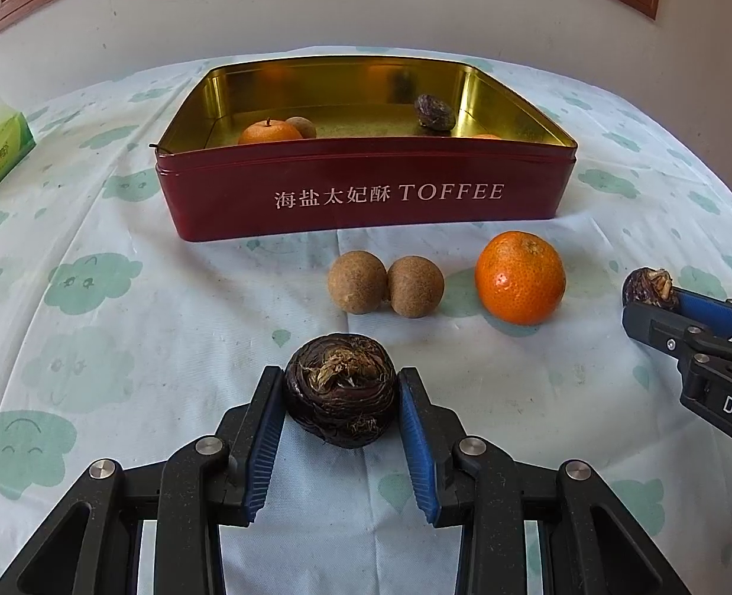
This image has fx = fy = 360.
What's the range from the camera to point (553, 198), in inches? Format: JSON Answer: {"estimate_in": 7.7}
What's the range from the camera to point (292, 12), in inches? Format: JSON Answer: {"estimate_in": 19.4}
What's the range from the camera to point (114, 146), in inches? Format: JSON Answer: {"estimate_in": 9.9}
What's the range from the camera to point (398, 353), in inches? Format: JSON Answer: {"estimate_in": 5.6}
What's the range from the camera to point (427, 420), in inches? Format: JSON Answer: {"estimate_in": 3.5}
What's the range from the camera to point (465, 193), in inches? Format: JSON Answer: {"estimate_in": 7.2}
